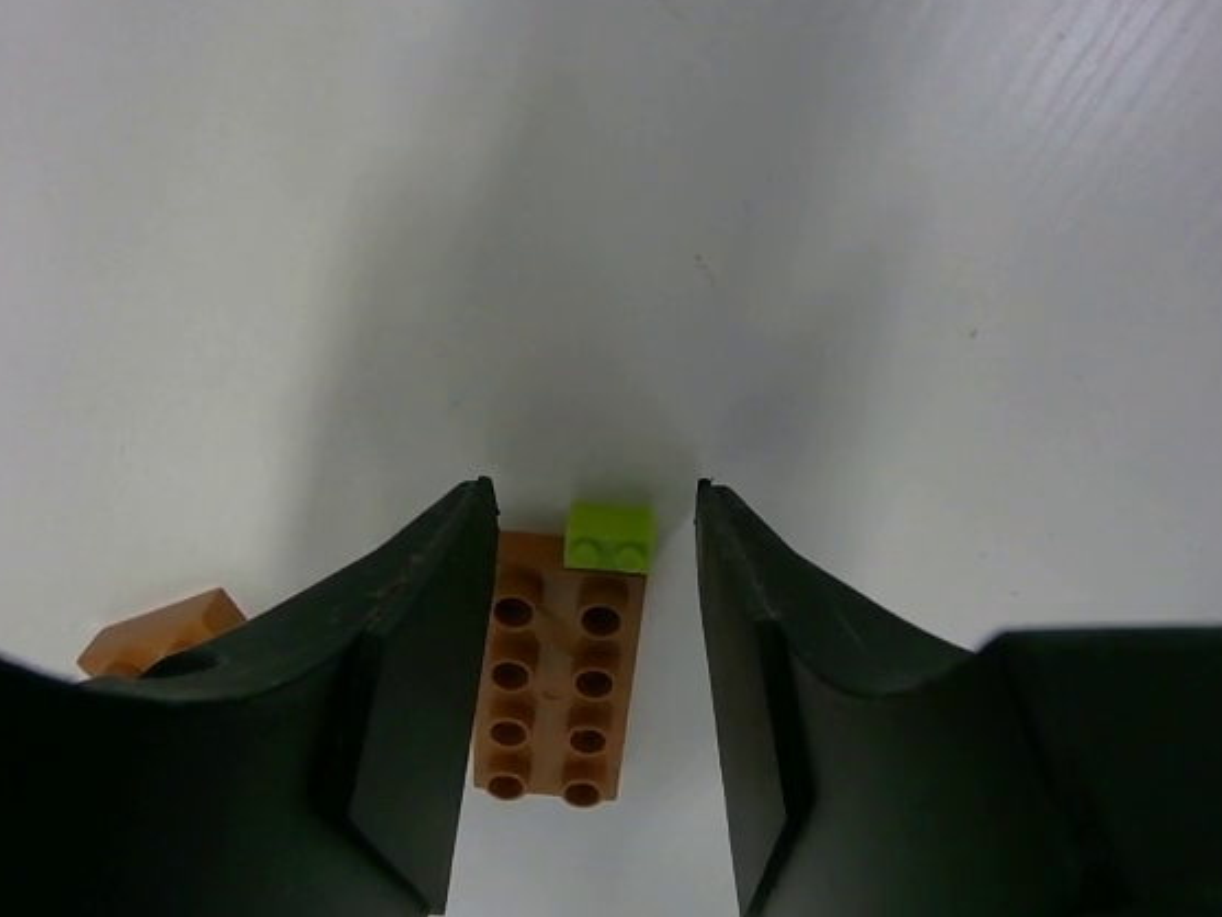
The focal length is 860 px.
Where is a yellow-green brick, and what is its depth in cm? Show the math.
Position in the image: (613, 536)
Edges: (567, 531), (656, 541)
Span in pixels = sqrt((656 - 567)**2 + (541 - 531)**2) = 90 px
True span ~ 1.6 cm
Distance = focal length * true span / span in pixels = 860 * 1.6 / 90 = 15.3 cm
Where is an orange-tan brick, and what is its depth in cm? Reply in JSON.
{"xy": [560, 685], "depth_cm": 17.1}
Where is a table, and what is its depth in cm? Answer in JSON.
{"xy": [843, 196], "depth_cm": 13.3}
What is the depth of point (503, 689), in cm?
16.7
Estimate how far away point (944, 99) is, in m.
0.13
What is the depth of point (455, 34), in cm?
12.4
